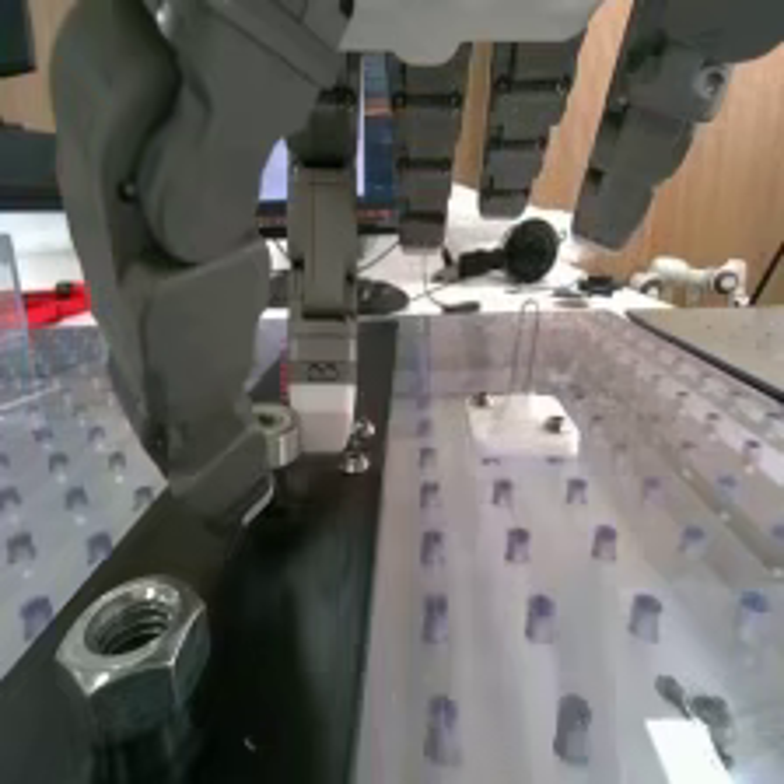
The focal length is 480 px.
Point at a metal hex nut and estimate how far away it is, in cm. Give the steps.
Pixel: (138, 656)
Edges: (107, 597), (173, 708)
Size in pixels = √((173 − 107)² + (708 − 597)²) = 129 px
True size ≈ 1.9 cm
Distance from the camera = focal length × true size / size in pixels = 480 × 1.9 / 129 = 7.1 cm
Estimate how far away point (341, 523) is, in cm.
13.1
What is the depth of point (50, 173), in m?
1.156
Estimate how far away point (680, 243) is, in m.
2.511
